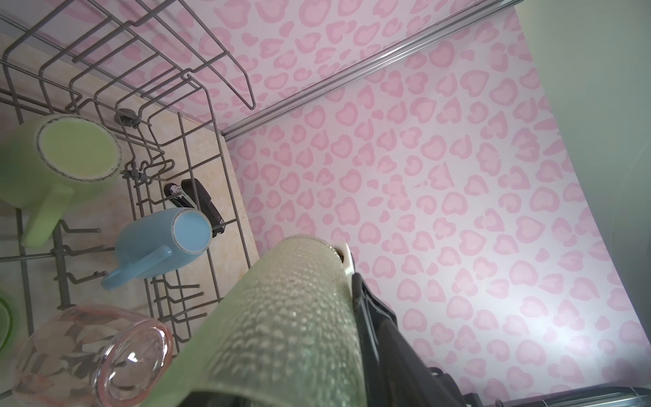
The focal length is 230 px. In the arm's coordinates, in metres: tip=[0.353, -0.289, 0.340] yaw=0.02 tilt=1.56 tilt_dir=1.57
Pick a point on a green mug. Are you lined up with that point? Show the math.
Green mug: pixel (67, 154)
Where the gripper would land if lowered straight down: (314, 334)
Offset right in the picture ≈ -0.113 m
Offset up in the picture ≈ 0.133 m
Picture right, in the arm's axes = (cos(yaw), sin(yaw)) = (cos(0.02), sin(0.02)) = (1.000, 0.020)
Picture up, in the arm's axes = (-sin(yaw), cos(yaw)) = (-0.020, 1.000)
Move = offset right × picture right + offset up × picture up = -0.113 × (1.000, 0.020) + 0.133 × (-0.020, 1.000) = (-0.116, 0.131) m
Target = tip + move = (0.353, -0.289) + (-0.116, 0.131) = (0.237, -0.158) m
Length of the move = √((-0.116)² + 0.131²) = 0.175 m
Lined up (within 0.02 m)? 0.175 ≥ 0.02, so no
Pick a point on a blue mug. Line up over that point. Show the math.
Blue mug: pixel (165, 239)
Where the gripper would land if lowered straight down: (314, 334)
Offset right in the picture ≈ -0.003 m
Offset up in the picture ≈ 0.164 m
Picture right, in the arm's axes = (cos(yaw), sin(yaw)) = (cos(0.02), sin(0.02)) = (1.000, 0.020)
Picture up, in the arm's axes = (-sin(yaw), cos(yaw)) = (-0.020, 1.000)
Move = offset right × picture right + offset up × picture up = -0.003 × (1.000, 0.020) + 0.164 × (-0.020, 1.000) = (-0.006, 0.164) m
Target = tip + move = (0.353, -0.289) + (-0.006, 0.164) = (0.347, -0.125) m
Length of the move = √((-0.006)² + 0.164²) = 0.164 m
Lined up to begin with (within 0.02 m)? 0.164 ≥ 0.02, so no
